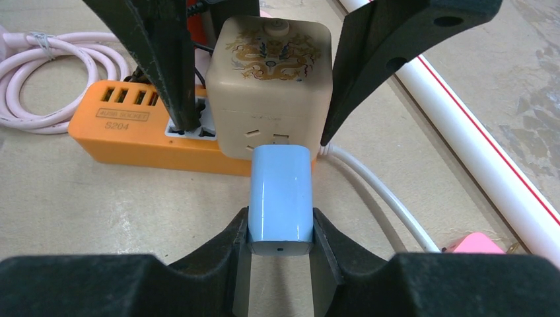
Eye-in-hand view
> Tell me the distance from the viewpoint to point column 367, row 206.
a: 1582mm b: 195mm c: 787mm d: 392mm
b
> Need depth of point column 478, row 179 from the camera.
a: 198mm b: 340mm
a
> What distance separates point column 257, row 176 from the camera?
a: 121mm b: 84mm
a
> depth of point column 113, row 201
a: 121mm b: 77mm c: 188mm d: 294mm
c
